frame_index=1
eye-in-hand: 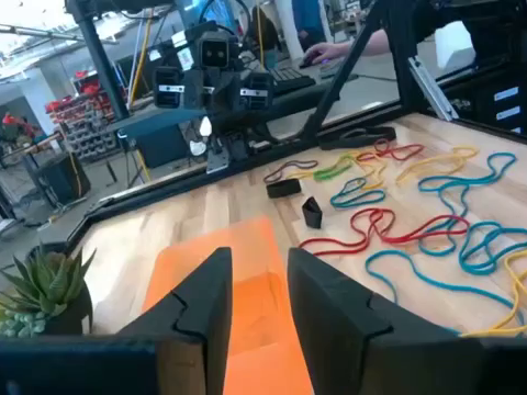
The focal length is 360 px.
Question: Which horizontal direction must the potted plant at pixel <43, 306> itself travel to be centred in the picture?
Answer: Right.

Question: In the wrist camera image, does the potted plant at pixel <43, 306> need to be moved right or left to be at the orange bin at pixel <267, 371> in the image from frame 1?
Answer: Right.

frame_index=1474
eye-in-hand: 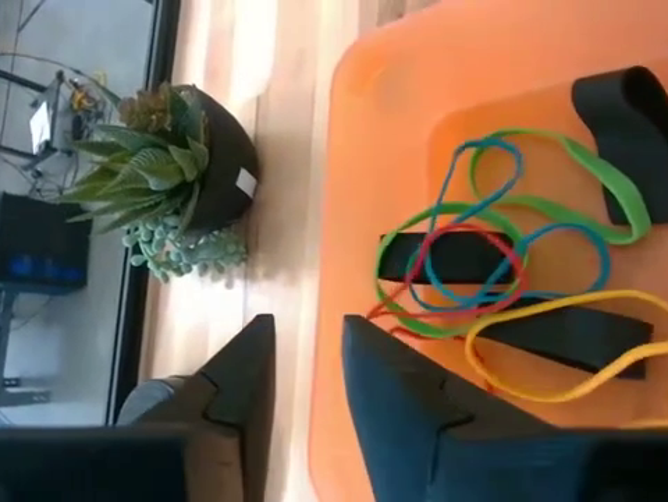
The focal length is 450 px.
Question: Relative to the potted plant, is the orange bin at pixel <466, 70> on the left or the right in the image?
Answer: Right.

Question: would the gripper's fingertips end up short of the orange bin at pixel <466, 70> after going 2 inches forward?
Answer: Yes.

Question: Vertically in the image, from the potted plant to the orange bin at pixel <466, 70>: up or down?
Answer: Up.

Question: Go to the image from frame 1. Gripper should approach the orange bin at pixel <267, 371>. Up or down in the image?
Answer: Down.

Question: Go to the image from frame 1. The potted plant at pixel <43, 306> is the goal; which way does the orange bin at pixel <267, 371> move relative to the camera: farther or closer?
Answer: Farther.

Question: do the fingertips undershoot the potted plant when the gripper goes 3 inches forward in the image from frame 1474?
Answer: Yes.

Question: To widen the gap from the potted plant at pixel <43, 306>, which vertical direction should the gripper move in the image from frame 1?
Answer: Up.

